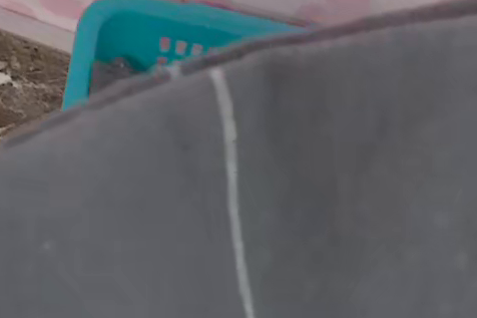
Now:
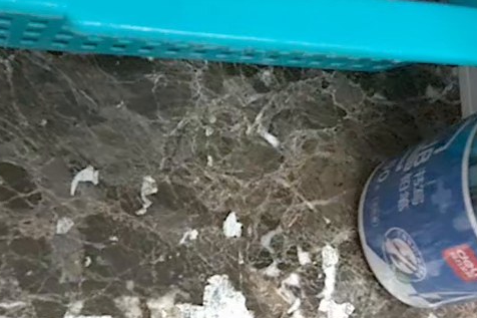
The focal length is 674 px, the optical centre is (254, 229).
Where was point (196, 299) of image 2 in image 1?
out of view
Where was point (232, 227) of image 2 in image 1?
out of view
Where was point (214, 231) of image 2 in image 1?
out of view
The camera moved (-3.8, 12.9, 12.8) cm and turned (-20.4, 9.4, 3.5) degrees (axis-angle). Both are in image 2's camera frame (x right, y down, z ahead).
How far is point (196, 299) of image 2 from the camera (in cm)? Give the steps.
In image 1: out of view, so can't triangulate
Depth by eye ≈ 26.4 cm
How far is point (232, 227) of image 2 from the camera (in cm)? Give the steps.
In image 1: out of view, so can't triangulate
Depth by eye ≈ 27.6 cm
